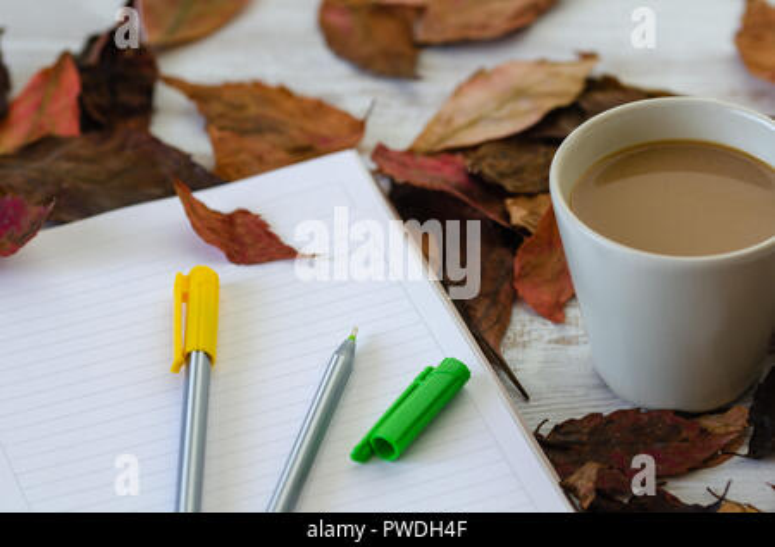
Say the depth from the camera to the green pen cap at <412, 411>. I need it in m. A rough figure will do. 0.47 m
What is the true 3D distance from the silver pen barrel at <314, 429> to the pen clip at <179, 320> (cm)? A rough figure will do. 7 cm
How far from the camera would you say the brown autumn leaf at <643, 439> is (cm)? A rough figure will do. 49 cm
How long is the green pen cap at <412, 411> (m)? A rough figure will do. 0.04 m
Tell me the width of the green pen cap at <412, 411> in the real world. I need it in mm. 12 mm
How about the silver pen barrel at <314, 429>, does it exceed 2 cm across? no
